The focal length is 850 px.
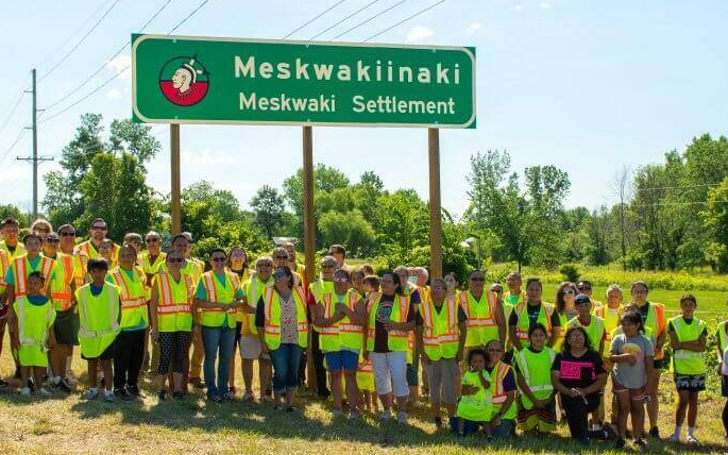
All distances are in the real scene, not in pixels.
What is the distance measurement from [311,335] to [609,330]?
12.3ft

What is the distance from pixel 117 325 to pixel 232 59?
167 inches

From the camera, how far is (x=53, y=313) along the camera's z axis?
955 cm

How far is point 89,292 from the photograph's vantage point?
30.5 feet

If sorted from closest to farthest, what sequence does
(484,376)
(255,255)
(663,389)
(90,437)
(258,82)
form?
(90,437)
(484,376)
(258,82)
(663,389)
(255,255)

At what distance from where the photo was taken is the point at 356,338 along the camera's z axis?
9.81 metres

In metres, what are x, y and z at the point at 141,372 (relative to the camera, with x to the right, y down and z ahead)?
(-3.13, 2.04, 11.87)

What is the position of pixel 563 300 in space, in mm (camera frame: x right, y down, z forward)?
(2476, 899, 10611)

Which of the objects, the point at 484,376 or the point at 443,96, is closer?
the point at 484,376

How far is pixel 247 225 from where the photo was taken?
116ft

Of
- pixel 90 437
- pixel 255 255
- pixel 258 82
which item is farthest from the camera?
pixel 255 255

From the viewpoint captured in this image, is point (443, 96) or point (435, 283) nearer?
point (435, 283)

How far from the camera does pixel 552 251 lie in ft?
191

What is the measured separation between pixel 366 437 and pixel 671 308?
1474 inches

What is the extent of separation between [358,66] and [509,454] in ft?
20.0

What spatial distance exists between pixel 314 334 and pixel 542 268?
5164cm

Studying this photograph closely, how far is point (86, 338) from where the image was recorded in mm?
9346

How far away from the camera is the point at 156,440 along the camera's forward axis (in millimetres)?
7768

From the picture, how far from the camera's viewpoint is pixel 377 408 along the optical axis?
1048cm

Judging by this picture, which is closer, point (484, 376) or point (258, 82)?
point (484, 376)

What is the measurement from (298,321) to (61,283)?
2800 millimetres

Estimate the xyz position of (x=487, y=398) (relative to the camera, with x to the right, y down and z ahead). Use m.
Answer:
(1.32, 1.83, 9.18)

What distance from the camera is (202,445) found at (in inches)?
304
